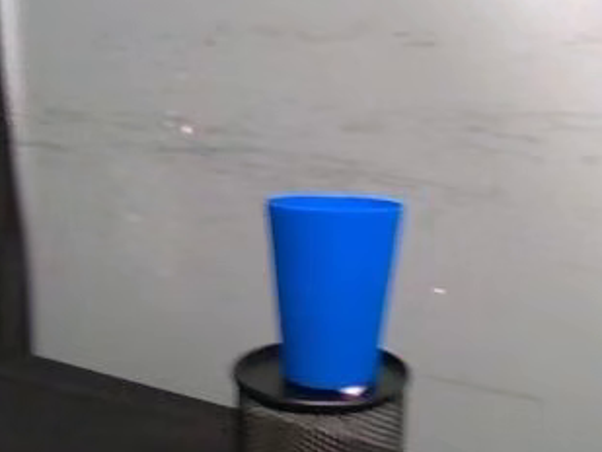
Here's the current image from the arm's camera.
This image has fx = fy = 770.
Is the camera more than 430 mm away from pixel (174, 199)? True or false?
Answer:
True.
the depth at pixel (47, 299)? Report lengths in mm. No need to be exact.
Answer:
Roughly 1089 mm.
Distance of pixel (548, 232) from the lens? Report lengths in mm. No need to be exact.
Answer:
Roughly 696 mm.
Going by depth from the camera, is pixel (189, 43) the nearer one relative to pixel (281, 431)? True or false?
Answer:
False.
